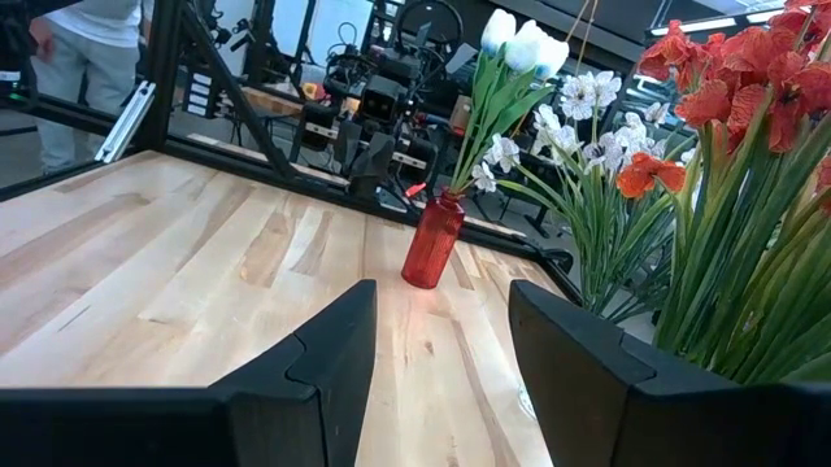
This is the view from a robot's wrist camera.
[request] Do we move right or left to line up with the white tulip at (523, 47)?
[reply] Right
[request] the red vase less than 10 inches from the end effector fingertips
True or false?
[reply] False
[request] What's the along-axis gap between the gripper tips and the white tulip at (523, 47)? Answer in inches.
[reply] 15.7 inches
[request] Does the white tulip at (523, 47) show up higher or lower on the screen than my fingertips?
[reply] Higher
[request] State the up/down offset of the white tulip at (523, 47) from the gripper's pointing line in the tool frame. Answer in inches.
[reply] Up by 3.2 inches
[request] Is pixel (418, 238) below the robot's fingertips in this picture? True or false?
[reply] False
